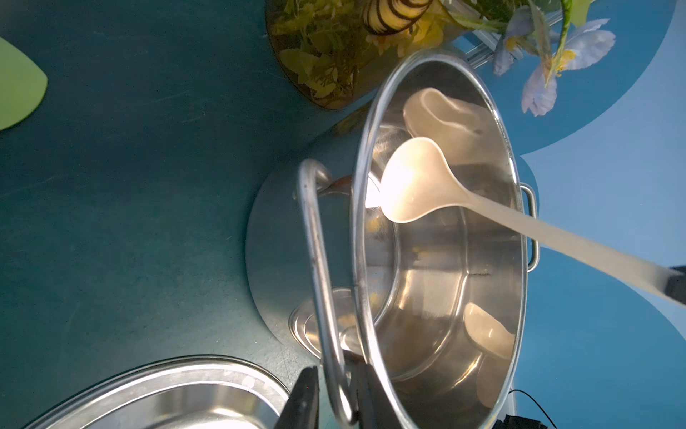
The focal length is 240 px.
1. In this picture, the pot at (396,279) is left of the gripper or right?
For the pot at (396,279), it's right.
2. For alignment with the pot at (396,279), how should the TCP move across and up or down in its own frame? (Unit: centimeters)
The gripper should go 8.4 centimeters right and 14.4 centimeters down.
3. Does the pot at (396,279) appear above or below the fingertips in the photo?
The pot at (396,279) appears above the fingertips in the photo.
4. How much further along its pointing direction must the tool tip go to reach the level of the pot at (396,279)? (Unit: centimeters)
Roughly 22.0 centimeters.
